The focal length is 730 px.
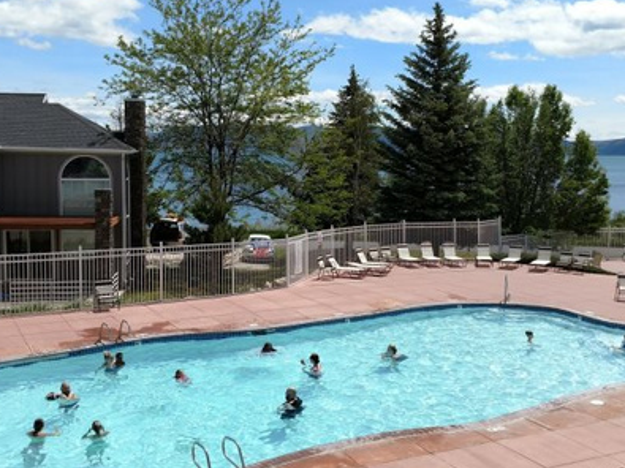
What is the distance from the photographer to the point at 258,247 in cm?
2634

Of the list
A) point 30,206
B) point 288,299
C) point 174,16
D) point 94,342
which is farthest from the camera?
point 174,16

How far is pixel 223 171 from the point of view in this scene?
33.9m

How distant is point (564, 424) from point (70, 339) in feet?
38.6

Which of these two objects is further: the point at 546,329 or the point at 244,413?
the point at 546,329

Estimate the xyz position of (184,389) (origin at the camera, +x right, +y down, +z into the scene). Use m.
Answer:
(-2.82, 3.44, 16.41)

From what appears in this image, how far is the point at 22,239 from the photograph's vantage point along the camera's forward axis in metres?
26.5

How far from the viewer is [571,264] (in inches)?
1117

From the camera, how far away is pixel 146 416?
14874 mm

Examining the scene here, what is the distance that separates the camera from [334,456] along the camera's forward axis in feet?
34.5

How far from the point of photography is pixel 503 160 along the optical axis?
136 feet

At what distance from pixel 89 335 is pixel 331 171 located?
67.0ft

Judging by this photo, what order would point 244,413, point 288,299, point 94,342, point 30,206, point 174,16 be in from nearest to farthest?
point 244,413 < point 94,342 < point 288,299 < point 30,206 < point 174,16

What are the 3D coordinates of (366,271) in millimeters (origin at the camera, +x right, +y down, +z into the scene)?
(2023, 1391, 27461)

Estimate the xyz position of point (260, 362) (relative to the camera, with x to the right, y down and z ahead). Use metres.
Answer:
(-1.25, 3.11, 17.80)

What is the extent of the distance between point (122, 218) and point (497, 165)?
2250 cm

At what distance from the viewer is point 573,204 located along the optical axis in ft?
129

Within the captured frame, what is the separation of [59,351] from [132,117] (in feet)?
44.0

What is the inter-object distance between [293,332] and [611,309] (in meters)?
9.52

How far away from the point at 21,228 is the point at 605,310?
1923 centimetres

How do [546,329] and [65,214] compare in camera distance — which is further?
[65,214]

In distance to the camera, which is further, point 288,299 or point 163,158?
point 163,158

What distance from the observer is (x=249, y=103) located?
32566 mm
